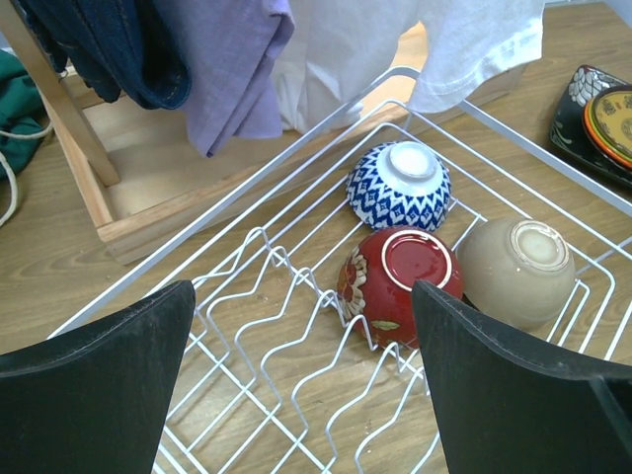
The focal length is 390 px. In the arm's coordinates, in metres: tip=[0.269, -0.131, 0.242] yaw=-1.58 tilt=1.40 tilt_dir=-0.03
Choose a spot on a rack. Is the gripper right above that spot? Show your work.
Rack: at (281, 390)
Going straight down, the gripper lands at: (287, 390)
Offset right in the picture ~ -0.006 m
Offset up in the picture ~ -0.001 m
Picture right, in the arm's axes = (cos(yaw), sin(yaw)) = (cos(-1.58), sin(-1.58)) = (-0.009, -1.000)
Picture up, in the arm's axes = (-sin(yaw), cos(yaw)) = (1.000, -0.009)
Move = offset right * picture right + offset up * picture up = -0.006 * (-0.009, -1.000) + (-0.001) * (1.000, -0.009) = (-0.001, 0.006) m
Goal = tip + move = (0.269, -0.131) + (-0.001, 0.006) = (0.268, -0.125) m
Length of the move = sqrt((-0.001)**2 + 0.006**2) = 0.006 m
Lined up (within 0.02 m)? 0.006 < 0.02, so yes
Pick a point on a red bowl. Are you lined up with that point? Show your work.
Red bowl: at (398, 256)
Going straight down, the gripper lands at: (287, 390)
Offset right in the picture ~ 0.085 m
Offset up in the picture ~ 0.090 m
Picture right, in the arm's axes = (cos(yaw), sin(yaw)) = (cos(-1.58), sin(-1.58)) = (-0.009, -1.000)
Picture up, in the arm's axes = (-sin(yaw), cos(yaw)) = (1.000, -0.009)
Move = offset right * picture right + offset up * picture up = 0.085 * (-0.009, -1.000) + 0.090 * (1.000, -0.009) = (0.089, -0.086) m
Goal = tip + move = (0.269, -0.131) + (0.089, -0.086) = (0.358, -0.217) m
Length of the move = sqrt(0.089**2 + (-0.086)**2) = 0.124 m
Lined up (within 0.02 m)? 0.124 >= 0.02, so no
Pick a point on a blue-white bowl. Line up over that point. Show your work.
Blue-white bowl: at (398, 185)
Going straight down, the gripper lands at: (287, 390)
Offset right in the picture ~ 0.099 m
Offset up in the picture ~ 0.178 m
Picture right, in the arm's axes = (cos(yaw), sin(yaw)) = (cos(-1.58), sin(-1.58)) = (-0.009, -1.000)
Picture up, in the arm's axes = (-sin(yaw), cos(yaw)) = (1.000, -0.009)
Move = offset right * picture right + offset up * picture up = 0.099 * (-0.009, -1.000) + 0.178 * (1.000, -0.009) = (0.177, -0.101) m
Goal = tip + move = (0.269, -0.131) + (0.177, -0.101) = (0.446, -0.232) m
Length of the move = sqrt(0.177**2 + (-0.101)**2) = 0.204 m
Already lined up (within 0.02 m)? 0.204 >= 0.02, so no
